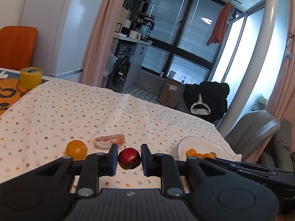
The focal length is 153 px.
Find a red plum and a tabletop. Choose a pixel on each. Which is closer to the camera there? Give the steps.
Red plum: at (129, 158), depth ≈ 13.1 cm
Tabletop: at (60, 107), depth ≈ 37.4 cm
Compare the depths: 13.1 < 37.4
Closer: red plum
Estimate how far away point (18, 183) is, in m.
0.054
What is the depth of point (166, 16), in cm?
244.2
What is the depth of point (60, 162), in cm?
8.7
